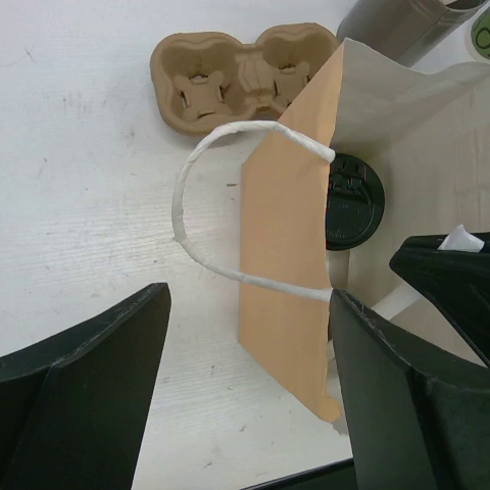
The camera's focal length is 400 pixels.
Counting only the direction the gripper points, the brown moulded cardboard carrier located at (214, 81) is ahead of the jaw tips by 36 centimetres.
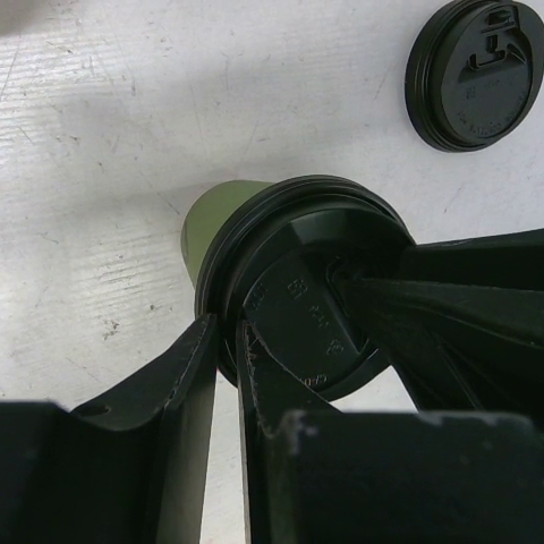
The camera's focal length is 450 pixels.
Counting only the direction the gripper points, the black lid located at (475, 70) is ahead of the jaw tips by 18 centimetres.
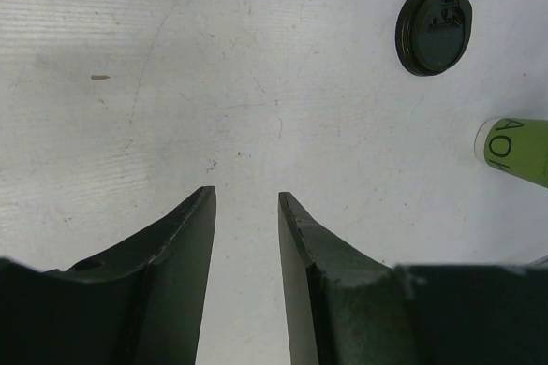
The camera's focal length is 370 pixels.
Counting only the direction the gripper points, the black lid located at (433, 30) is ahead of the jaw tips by 25 centimetres.
